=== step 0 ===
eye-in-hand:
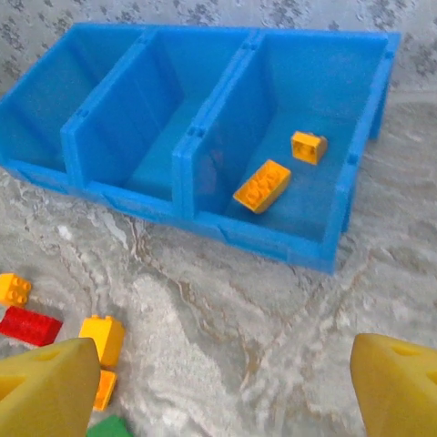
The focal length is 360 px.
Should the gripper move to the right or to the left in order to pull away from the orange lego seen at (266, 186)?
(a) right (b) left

(b) left

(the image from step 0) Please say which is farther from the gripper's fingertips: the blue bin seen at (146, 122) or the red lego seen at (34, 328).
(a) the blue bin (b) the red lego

(a) the blue bin

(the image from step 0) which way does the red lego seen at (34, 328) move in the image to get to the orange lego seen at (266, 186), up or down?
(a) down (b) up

(b) up

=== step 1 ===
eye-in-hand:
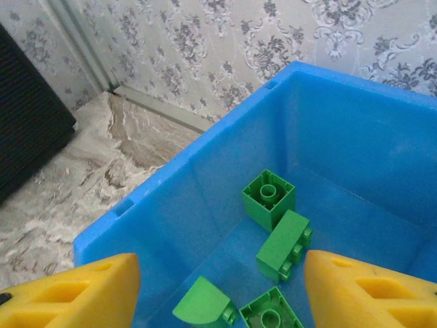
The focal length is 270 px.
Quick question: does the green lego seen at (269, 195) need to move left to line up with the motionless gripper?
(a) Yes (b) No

(a) Yes

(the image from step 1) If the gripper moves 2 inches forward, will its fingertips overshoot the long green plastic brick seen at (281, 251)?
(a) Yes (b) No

(b) No

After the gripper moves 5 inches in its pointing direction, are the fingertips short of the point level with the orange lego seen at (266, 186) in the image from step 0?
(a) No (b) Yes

(b) Yes

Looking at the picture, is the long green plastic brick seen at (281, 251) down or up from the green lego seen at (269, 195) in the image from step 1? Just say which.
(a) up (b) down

(b) down

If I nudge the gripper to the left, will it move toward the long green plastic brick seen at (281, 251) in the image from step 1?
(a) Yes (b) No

(b) No

